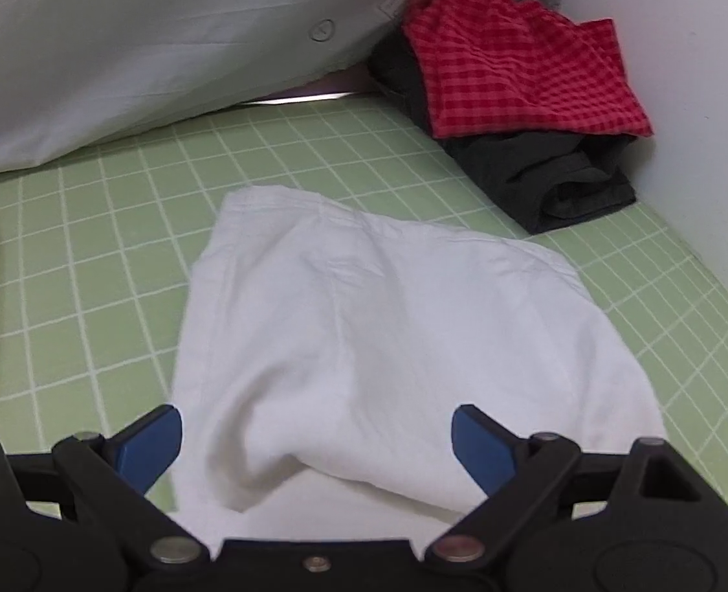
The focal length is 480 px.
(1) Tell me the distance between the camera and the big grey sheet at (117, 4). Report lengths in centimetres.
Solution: 29.0 centimeters.
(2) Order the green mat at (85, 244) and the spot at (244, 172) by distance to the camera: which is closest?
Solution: The green mat at (85, 244).
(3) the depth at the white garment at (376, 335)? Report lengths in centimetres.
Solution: 27.4 centimeters.
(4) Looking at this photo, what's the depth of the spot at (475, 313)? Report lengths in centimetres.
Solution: 31.6 centimeters.
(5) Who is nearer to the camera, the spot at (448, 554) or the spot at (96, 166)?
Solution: The spot at (448, 554).
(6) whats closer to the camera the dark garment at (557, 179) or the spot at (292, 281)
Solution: The spot at (292, 281).
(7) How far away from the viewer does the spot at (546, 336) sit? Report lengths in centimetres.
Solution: 30.9 centimeters.
